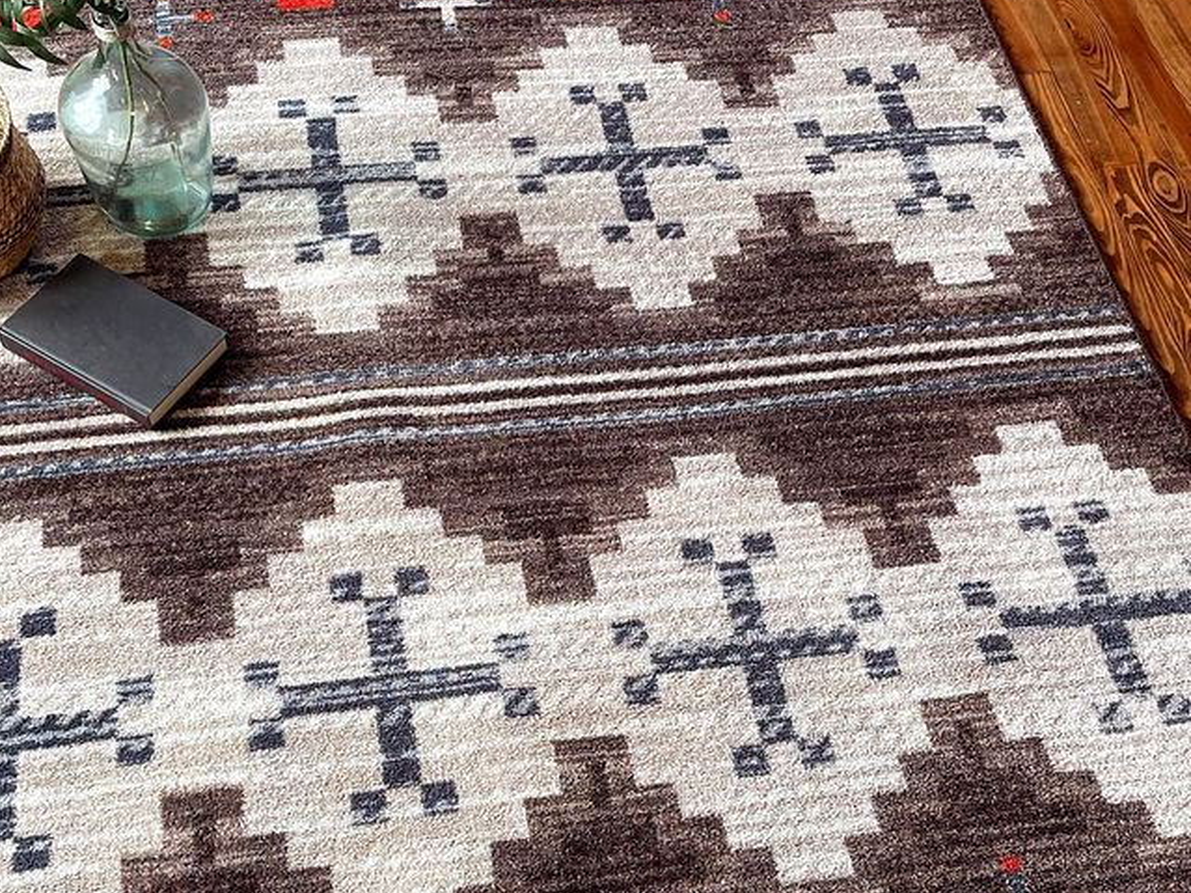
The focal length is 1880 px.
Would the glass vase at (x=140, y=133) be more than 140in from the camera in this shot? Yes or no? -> No
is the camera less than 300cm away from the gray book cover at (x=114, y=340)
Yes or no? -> Yes
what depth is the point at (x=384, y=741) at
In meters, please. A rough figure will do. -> 1.84m
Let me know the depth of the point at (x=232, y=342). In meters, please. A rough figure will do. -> 2.05m
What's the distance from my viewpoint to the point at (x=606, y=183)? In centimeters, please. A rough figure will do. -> 219cm
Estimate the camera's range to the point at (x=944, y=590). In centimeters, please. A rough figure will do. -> 196cm
